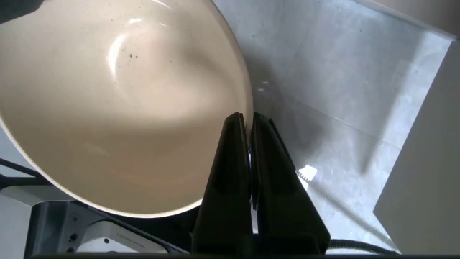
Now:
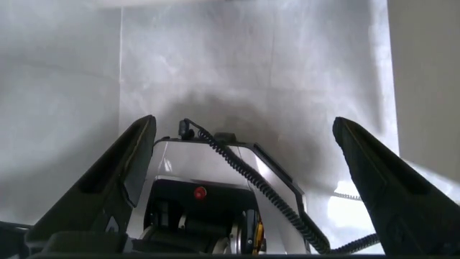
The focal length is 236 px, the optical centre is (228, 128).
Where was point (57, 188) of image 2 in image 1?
out of view
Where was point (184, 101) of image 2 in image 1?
hidden
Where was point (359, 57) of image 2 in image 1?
[380, 96]
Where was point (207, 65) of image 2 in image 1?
hidden
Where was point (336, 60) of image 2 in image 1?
[357, 90]
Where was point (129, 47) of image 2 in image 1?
out of view
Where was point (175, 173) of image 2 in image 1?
hidden
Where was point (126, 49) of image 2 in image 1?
out of view
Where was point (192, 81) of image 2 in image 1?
hidden
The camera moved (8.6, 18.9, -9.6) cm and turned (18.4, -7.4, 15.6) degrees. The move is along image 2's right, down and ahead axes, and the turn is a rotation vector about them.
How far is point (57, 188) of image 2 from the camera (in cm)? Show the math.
Match in image 1: out of view, so can't triangulate
Depth by eye ~ 70.2 cm
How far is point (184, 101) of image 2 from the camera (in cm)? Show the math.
Match in image 1: hidden, so can't triangulate
Depth by eye ~ 83.2 cm
